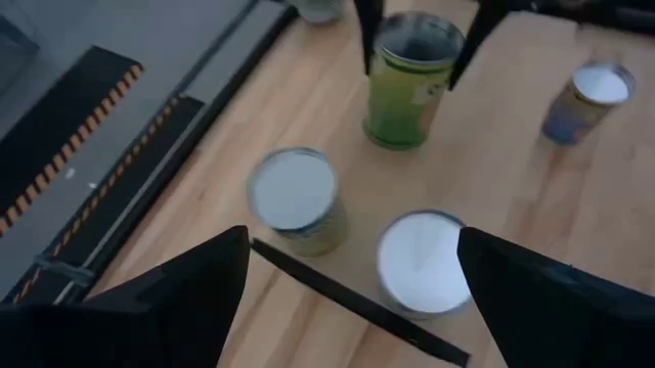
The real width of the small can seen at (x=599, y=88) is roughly 6.6 centimeters.
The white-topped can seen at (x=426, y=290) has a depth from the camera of 20.6 centimeters.
